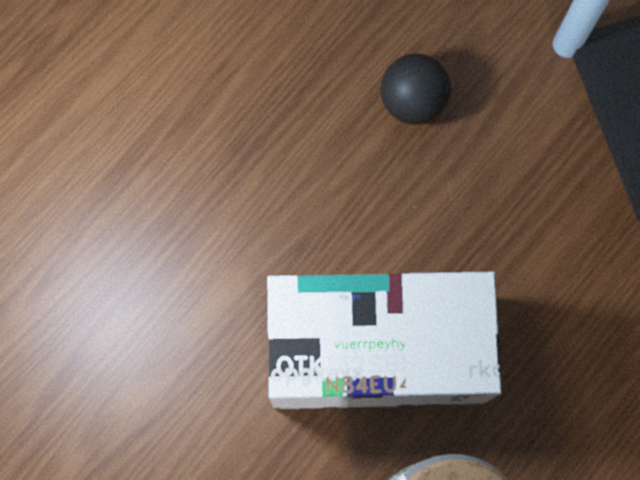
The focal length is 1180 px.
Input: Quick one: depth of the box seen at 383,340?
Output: Approximately 62.6 centimetres
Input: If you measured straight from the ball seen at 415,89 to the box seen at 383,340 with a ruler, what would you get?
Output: Approximately 15.8 centimetres
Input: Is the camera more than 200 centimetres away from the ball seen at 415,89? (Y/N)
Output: N
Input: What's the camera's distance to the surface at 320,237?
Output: Approximately 71.3 centimetres
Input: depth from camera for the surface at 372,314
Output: Approximately 62.9 centimetres
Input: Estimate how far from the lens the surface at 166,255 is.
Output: Approximately 71.0 centimetres
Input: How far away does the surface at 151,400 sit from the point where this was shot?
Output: Approximately 69.1 centimetres
